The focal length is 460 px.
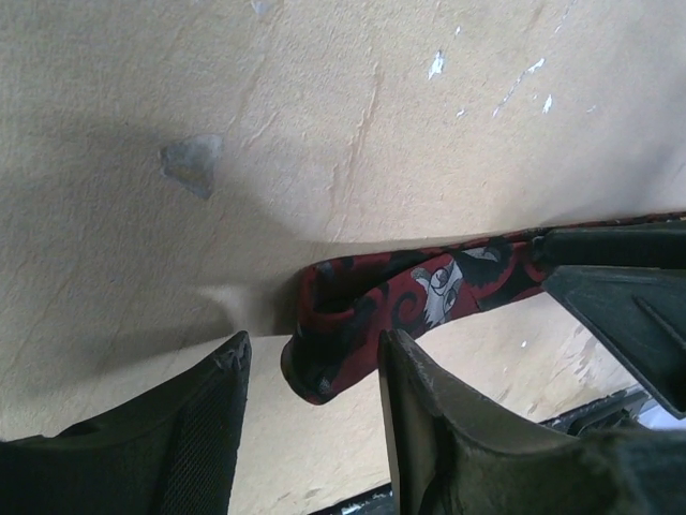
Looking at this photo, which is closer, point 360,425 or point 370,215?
point 370,215

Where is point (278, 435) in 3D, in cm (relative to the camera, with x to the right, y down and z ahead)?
(-2.8, 7.6, 19.6)

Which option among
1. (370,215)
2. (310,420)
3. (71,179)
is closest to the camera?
(71,179)

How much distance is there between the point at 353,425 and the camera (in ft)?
0.75

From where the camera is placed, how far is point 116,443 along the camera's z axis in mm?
61

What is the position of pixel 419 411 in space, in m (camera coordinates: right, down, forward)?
(0.015, 0.030, 0.089)

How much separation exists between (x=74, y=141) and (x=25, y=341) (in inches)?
2.12

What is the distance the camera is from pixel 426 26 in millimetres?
141

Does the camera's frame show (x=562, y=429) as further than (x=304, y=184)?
Yes

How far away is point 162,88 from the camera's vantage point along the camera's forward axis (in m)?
0.11

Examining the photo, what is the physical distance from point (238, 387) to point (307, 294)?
0.04 m

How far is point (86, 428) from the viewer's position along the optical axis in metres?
0.07

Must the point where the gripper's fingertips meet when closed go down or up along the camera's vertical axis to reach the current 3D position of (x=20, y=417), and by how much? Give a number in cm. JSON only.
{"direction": "down", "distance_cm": 1.8}

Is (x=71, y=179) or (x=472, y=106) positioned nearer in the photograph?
(x=71, y=179)

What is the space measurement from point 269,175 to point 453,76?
0.07 metres

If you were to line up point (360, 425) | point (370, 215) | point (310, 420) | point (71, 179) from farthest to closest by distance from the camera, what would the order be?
point (360, 425) → point (310, 420) → point (370, 215) → point (71, 179)

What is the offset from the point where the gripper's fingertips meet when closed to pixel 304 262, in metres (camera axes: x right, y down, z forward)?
(-0.007, -0.025, 0.010)

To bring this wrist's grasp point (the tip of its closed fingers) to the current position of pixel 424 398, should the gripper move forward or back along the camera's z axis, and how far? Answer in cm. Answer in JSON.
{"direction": "back", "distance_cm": 5.8}

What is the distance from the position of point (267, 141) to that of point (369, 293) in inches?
2.40

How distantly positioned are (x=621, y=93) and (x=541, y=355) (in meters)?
0.18

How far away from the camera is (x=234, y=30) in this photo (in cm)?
11.1

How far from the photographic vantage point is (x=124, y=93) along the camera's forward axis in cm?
10.4

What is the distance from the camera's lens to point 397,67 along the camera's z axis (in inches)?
5.57

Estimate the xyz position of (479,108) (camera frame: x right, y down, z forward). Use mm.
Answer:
(51, -55, 171)

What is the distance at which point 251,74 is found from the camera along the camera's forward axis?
4.63 inches

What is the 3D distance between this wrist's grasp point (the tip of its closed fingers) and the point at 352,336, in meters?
0.009
